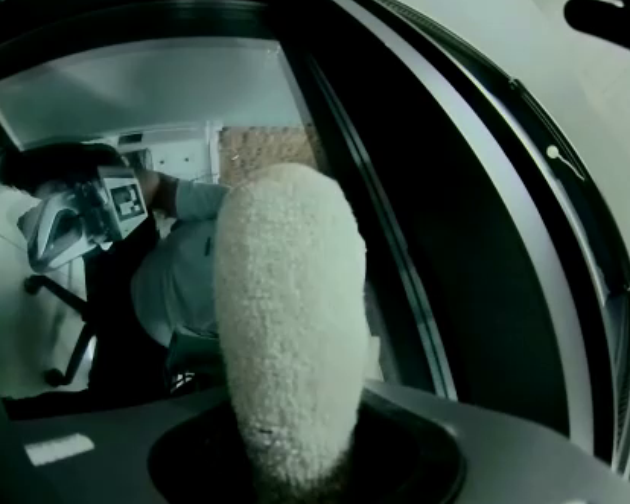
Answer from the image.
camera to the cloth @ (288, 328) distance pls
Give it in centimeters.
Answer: 6.1 centimeters
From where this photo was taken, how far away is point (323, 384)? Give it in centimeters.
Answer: 5.9 centimeters
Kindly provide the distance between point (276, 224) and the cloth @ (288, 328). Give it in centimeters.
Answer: 3.0 centimeters
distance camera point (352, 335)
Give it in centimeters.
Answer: 6.5 centimeters
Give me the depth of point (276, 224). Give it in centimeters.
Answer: 6.6 centimeters
